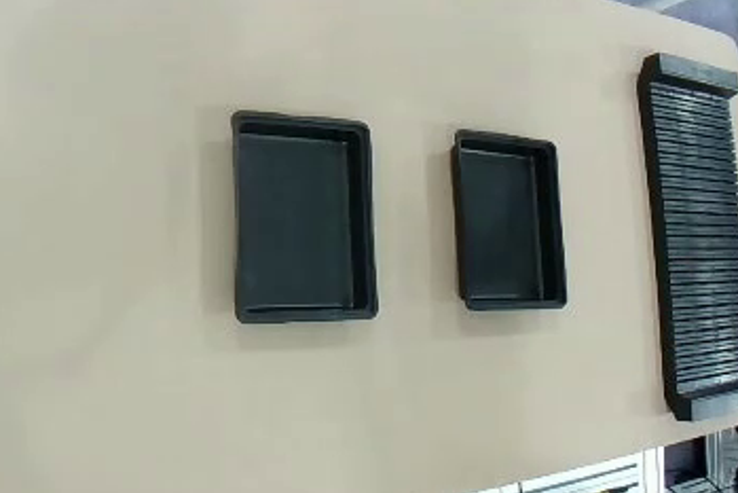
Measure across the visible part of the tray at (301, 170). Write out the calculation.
Actual span: about 12.8 cm
Edge pixels: (238, 218), (372, 216)
Apparent span = sqrt((372 - 238)^2 + (218 - 216)^2) = 134 px
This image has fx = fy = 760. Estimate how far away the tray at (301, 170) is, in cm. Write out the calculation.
Depth = focal length * actual span / apparent span = 760 * 12.8 / 134 = 72.6 cm
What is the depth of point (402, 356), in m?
0.766
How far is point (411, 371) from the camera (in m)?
0.770
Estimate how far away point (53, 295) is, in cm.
60.2
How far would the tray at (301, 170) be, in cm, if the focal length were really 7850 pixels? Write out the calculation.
Depth = focal length * actual span / apparent span = 7850 * 12.8 / 134 = 749.9 cm
